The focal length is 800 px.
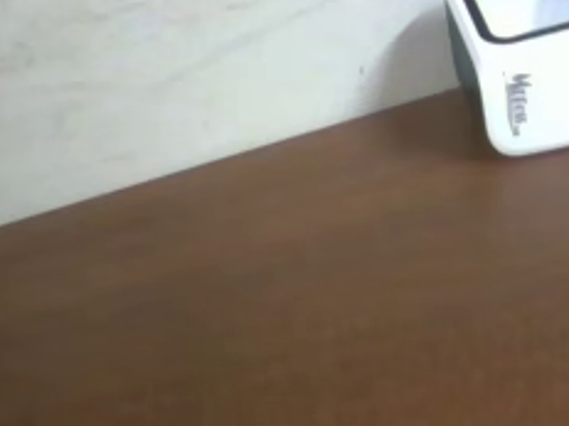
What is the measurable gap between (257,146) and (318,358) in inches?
10.62

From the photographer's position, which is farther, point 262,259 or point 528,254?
point 262,259

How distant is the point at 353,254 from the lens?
464 millimetres

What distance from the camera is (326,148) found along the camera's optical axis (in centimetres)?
59.4

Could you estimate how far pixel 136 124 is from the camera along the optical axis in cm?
60.5

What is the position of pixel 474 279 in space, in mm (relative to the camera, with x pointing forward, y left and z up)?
(419, -90, -34)

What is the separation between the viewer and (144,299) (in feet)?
1.53

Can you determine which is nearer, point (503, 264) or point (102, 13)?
point (503, 264)

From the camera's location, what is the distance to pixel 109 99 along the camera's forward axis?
0.59 m

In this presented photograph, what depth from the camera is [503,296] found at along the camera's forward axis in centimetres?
40.2

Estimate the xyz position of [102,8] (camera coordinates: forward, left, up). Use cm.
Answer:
(56.5, 12.9, 14.4)

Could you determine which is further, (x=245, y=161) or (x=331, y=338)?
(x=245, y=161)

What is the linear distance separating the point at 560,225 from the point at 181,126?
0.927 ft

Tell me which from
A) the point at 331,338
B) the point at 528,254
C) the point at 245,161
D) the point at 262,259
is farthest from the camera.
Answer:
the point at 245,161

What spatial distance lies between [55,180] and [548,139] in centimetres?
34.3

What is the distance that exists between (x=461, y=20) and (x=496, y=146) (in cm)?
8.2

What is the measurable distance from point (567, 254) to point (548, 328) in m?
0.06

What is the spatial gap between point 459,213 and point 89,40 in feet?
0.93

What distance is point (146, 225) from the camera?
0.55m

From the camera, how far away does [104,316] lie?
1.511 ft

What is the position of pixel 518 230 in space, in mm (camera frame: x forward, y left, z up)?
(448, -117, -10)

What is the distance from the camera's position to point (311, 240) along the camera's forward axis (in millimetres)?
488

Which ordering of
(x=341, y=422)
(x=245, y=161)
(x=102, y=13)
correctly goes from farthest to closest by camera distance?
(x=245, y=161) → (x=102, y=13) → (x=341, y=422)
